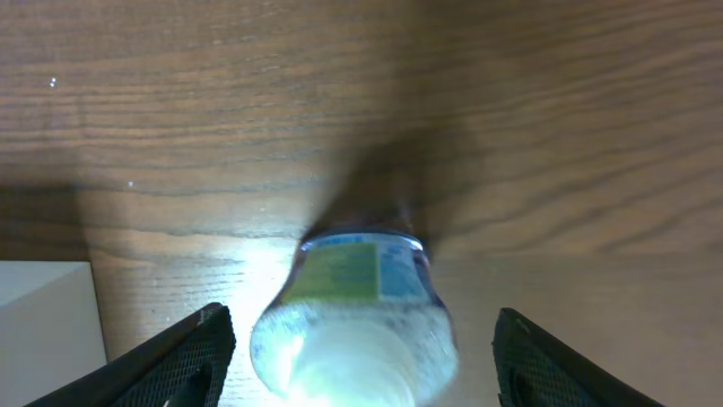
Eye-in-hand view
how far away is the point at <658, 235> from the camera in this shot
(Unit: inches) The depth of the point at <658, 235> is 8.8 inches.
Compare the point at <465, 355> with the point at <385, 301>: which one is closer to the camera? Measured from the camera, the closer of the point at <465, 355> and the point at <385, 301> is the point at <385, 301>.
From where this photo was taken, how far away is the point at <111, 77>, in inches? The depth of the point at <111, 77> is 8.4 inches.
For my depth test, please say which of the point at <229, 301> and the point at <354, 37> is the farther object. Of the point at <229, 301> and the point at <354, 37>, the one sitting further away is the point at <229, 301>.
